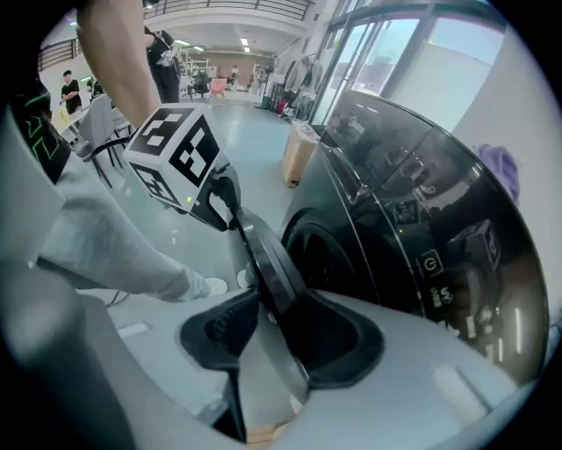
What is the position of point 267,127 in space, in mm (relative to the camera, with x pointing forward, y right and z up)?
(2023, -266, 1689)

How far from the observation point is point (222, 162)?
0.141 meters

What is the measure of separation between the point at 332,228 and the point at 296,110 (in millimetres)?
3132

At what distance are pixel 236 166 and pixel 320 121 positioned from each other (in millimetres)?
1995

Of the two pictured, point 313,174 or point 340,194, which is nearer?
point 340,194

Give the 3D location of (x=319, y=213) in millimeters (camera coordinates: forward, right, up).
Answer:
(250, 70, 22)

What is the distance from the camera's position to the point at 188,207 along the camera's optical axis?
115 millimetres

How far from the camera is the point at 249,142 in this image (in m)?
1.579

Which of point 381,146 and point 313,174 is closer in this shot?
point 381,146

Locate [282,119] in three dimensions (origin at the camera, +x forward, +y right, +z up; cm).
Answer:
(253.1, -0.8, 236.3)

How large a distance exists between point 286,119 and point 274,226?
280.7 cm

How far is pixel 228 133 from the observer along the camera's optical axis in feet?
5.316

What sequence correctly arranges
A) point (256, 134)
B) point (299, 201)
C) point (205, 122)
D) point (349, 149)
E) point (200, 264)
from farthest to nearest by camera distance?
point (256, 134)
point (200, 264)
point (299, 201)
point (349, 149)
point (205, 122)

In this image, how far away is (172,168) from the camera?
8.4cm

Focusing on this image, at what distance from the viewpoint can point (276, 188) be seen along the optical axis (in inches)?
47.56

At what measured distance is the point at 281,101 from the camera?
2.564 m

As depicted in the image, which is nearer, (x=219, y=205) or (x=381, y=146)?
(x=381, y=146)

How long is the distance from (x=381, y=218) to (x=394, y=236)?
2.5cm

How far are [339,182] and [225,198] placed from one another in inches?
7.66

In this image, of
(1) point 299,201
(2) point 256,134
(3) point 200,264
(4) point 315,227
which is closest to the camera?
(4) point 315,227

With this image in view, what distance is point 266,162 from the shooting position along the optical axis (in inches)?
55.24

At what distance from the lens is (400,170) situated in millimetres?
99

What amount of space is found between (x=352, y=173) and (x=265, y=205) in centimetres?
93.6
